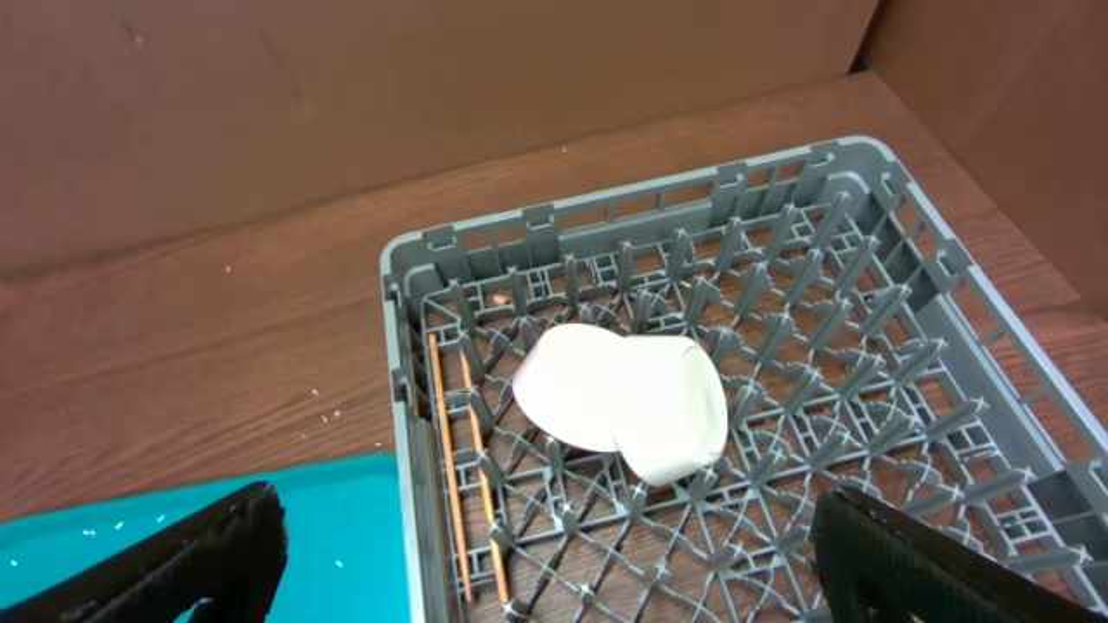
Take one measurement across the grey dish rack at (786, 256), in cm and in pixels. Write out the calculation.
True size ≈ 49.4 cm
Edge pixels: (391, 389), (1057, 372)
Apparent size = √((1057 − 391)² + (389 − 372)²) = 666 px
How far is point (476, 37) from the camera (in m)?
0.56
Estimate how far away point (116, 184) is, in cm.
59.5
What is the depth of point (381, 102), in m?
0.59
